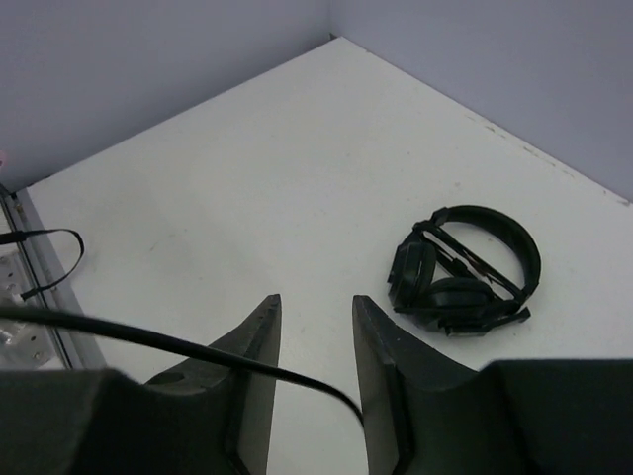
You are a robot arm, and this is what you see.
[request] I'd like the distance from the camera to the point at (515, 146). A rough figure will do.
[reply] 64cm.
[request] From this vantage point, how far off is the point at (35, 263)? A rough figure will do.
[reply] 55cm.
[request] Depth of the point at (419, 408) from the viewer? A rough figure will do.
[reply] 6cm.
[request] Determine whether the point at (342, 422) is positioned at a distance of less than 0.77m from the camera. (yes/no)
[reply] Yes.
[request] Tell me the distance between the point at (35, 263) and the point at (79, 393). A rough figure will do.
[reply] 65cm.
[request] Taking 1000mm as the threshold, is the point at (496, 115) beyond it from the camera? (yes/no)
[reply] No.
